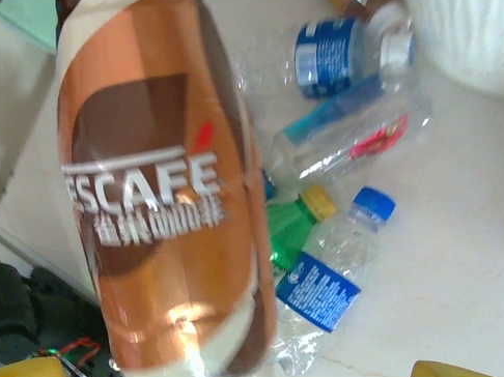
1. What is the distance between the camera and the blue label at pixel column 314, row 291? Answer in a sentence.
The z-distance from the camera to the blue label at pixel column 314, row 291 is 297 mm.
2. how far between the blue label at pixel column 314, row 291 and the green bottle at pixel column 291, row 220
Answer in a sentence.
Between the blue label at pixel column 314, row 291 and the green bottle at pixel column 291, row 220, the distance is 64 mm.
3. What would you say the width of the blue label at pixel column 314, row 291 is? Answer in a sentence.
The blue label at pixel column 314, row 291 is roughly 51 mm across.
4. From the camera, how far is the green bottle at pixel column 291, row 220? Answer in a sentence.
The distance from the camera to the green bottle at pixel column 291, row 220 is 330 mm.
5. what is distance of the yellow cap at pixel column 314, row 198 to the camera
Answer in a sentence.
The yellow cap at pixel column 314, row 198 is at a depth of 326 mm.
